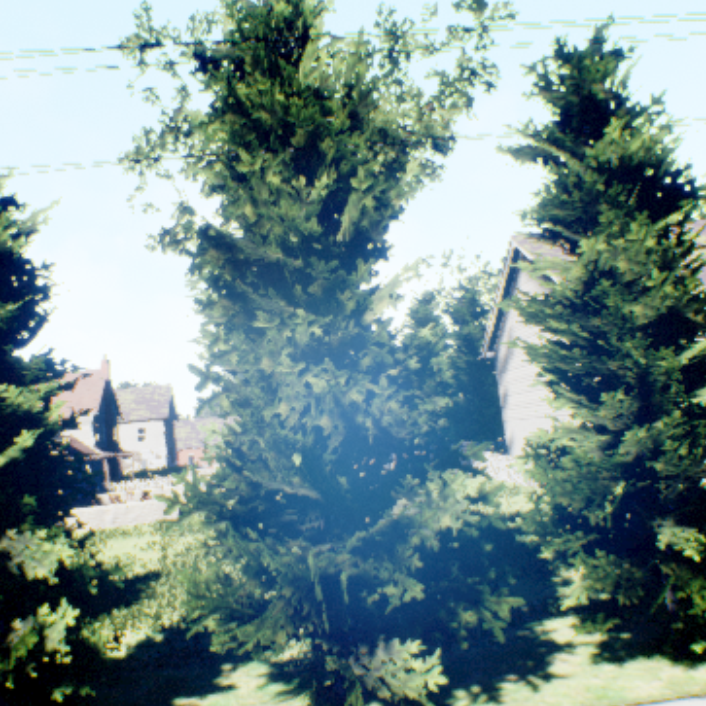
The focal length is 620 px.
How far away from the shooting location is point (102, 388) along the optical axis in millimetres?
54608

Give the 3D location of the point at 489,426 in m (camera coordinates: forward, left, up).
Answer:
(43.92, -9.17, -5.13)

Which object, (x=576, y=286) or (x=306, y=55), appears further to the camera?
(x=576, y=286)

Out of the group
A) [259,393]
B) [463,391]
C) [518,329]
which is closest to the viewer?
[259,393]

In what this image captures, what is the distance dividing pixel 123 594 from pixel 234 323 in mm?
9747

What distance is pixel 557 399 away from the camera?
11171 mm

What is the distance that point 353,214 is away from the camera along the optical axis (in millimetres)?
9575

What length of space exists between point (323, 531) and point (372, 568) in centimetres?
118

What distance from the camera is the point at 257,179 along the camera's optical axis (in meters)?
9.40

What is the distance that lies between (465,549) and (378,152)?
24181 mm

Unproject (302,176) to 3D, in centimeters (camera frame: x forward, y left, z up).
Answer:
(1008, 86, 285)

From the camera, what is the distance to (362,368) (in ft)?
30.3

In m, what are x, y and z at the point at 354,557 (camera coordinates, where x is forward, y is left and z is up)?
(9.05, 0.01, -2.98)

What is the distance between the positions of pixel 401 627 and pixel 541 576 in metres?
6.46

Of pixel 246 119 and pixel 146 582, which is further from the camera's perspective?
pixel 146 582

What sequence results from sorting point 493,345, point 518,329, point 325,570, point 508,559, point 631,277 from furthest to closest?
point 493,345, point 518,329, point 508,559, point 631,277, point 325,570

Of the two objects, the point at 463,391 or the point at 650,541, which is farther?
the point at 463,391

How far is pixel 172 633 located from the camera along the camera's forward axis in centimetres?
1310

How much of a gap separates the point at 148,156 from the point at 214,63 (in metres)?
18.3

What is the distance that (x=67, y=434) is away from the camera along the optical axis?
149 feet

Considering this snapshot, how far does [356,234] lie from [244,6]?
15.0 feet

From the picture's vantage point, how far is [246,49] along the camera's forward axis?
9.94 m

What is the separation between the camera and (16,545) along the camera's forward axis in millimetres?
8512
